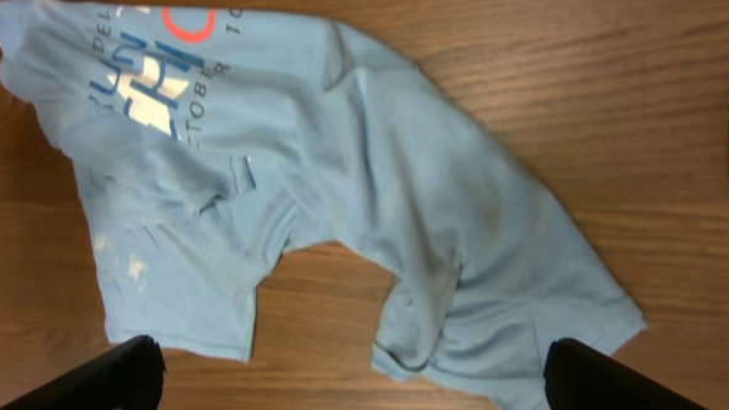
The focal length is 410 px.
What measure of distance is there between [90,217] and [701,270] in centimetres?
56.2

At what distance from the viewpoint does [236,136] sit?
0.36 meters

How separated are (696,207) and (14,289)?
0.72 metres

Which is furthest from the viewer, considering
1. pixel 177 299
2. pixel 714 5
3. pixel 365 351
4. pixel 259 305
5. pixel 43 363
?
pixel 43 363

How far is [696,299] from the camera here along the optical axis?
0.29 metres

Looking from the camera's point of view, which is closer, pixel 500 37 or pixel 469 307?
pixel 500 37

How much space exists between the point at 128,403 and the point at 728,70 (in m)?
0.35

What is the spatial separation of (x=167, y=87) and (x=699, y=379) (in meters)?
0.48

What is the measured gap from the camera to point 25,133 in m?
0.46

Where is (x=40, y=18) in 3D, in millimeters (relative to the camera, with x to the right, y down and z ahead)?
(-341, -197, 420)

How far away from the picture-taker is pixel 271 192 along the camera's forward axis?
0.37 metres

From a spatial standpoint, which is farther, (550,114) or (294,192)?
(294,192)

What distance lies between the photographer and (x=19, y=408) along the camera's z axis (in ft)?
0.19

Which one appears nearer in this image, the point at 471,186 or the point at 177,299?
the point at 471,186

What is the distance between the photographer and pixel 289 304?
1.270 feet

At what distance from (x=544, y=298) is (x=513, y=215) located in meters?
0.07

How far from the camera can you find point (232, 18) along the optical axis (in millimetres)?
355

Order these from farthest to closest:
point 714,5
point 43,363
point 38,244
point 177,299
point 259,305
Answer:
1. point 43,363
2. point 38,244
3. point 177,299
4. point 259,305
5. point 714,5

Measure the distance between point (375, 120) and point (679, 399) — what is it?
0.25 meters

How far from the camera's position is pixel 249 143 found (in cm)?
36.1

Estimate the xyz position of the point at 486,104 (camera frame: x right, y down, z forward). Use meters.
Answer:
(0.090, -0.075, 0.307)

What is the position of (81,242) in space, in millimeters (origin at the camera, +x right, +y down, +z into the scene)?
(-325, 43, 457)

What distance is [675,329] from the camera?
29.4cm
